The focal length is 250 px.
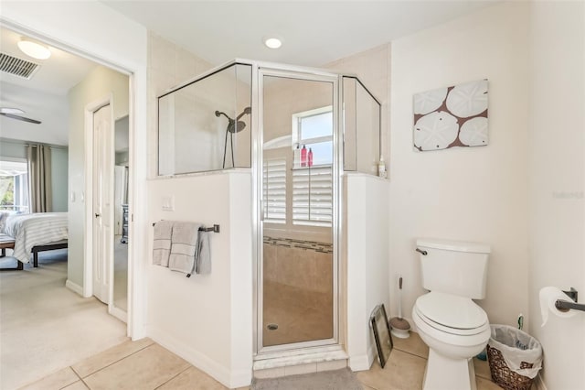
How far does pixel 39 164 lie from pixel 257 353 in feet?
23.7

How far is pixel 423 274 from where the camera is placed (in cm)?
191

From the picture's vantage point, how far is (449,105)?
196 cm

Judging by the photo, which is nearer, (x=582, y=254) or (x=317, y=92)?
(x=582, y=254)

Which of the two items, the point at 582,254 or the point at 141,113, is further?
the point at 141,113

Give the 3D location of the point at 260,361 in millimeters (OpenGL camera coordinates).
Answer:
(-201, -1058, -1593)

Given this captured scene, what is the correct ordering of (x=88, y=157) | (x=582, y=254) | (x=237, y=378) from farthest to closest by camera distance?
1. (x=88, y=157)
2. (x=237, y=378)
3. (x=582, y=254)

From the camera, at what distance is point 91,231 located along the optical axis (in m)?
2.77

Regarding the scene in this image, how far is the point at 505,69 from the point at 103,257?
392 centimetres

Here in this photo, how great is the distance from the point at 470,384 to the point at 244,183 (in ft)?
5.69

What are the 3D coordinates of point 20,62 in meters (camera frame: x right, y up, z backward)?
(-2.64, 1.28, -2.43)

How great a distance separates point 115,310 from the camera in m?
2.36

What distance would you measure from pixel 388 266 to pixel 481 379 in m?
0.88

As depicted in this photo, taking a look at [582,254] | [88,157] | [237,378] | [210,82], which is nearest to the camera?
[582,254]

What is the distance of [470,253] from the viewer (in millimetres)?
1756

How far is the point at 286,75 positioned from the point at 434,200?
4.94ft

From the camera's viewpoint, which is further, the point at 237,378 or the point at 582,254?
the point at 237,378

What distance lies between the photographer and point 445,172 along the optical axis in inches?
78.0

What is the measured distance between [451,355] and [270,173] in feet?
4.98

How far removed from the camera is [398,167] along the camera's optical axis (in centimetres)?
218

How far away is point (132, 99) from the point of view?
6.55ft

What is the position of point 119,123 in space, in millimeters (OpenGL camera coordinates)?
(-1629, 675, -2350)

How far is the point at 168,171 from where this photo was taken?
204cm
